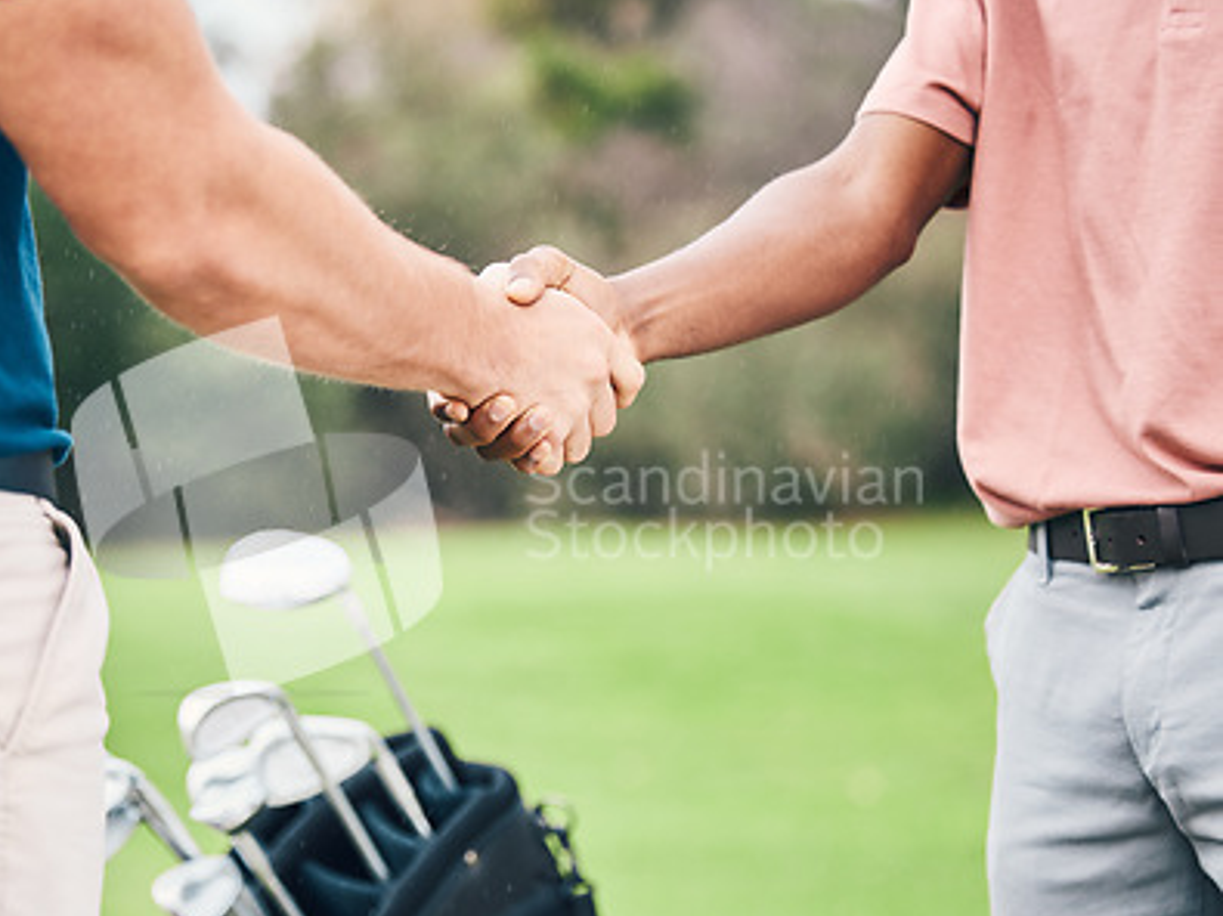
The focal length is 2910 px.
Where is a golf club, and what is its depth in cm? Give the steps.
Location: (314, 583)
Endpoints: (252, 536), (456, 787)
Apparent size = sqrt((456 - 252)^2 + (787 - 536)^2) = 323 px
True size ≈ 26.0 cm
Distance = focal length * true size / apparent size = 2910 * 26.0 / 323 = 234.2 cm
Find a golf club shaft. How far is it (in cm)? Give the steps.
Location: (397, 691)
Endpoints: (345, 592), (453, 787)
Apparent size = sqrt((453 - 345)^2 + (787 - 592)^2) = 223 px
True size ≈ 19.8 cm
Distance = focal length * true size / apparent size = 2910 * 19.8 / 223 = 258.4 cm
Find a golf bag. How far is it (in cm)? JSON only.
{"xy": [435, 895], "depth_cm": 246.0}
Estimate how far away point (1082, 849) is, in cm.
199.2
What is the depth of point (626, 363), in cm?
227.5
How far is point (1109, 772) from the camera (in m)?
1.971
